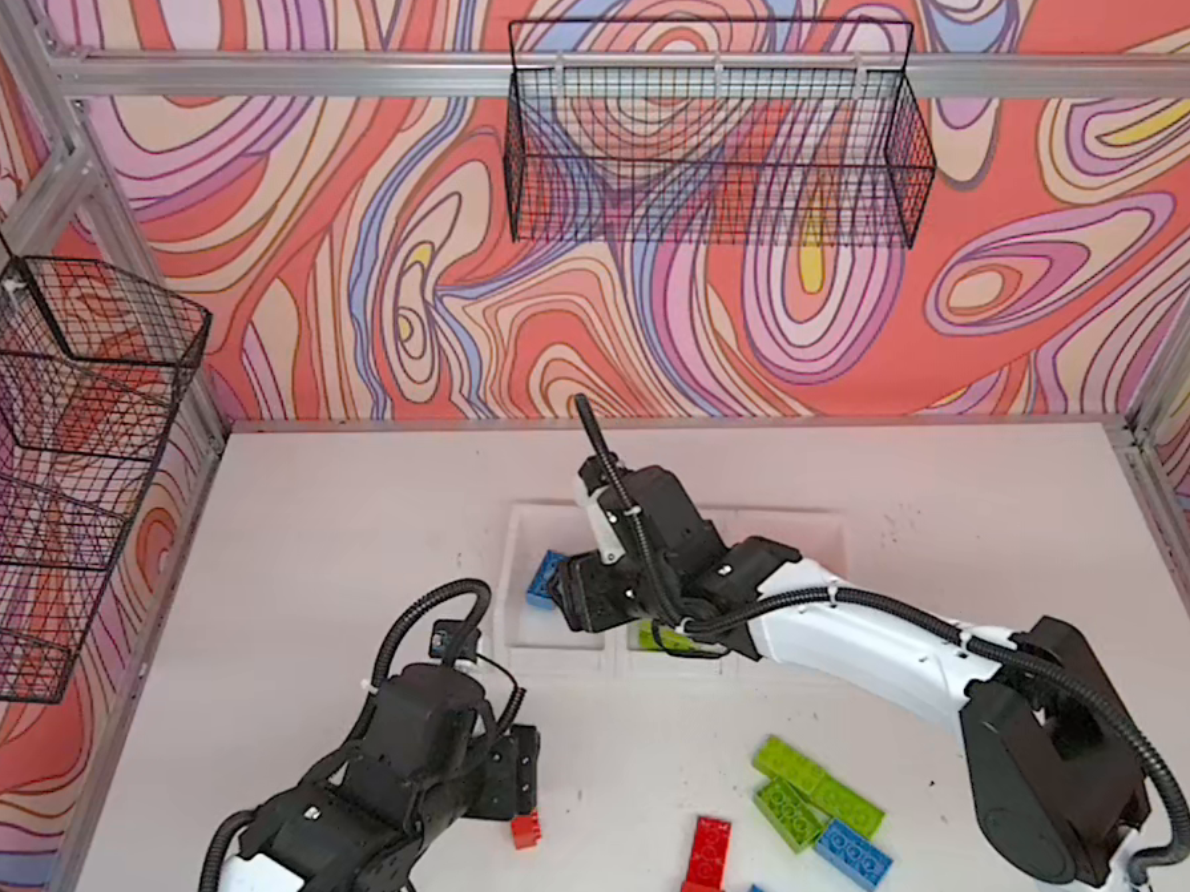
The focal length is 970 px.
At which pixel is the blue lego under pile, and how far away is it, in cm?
(847, 851), 87.1 cm
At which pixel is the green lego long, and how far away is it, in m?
(830, 796), 0.920 m
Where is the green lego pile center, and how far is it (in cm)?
(797, 823), 88.8 cm
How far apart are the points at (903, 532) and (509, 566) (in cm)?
45.9
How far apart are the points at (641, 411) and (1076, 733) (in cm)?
79.7
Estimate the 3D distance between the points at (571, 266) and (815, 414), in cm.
38.3
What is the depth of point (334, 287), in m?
1.126
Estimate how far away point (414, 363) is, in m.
1.209
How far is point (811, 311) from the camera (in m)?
1.168
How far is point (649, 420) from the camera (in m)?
1.279
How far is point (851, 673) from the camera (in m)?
0.630
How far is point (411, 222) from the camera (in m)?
1.072
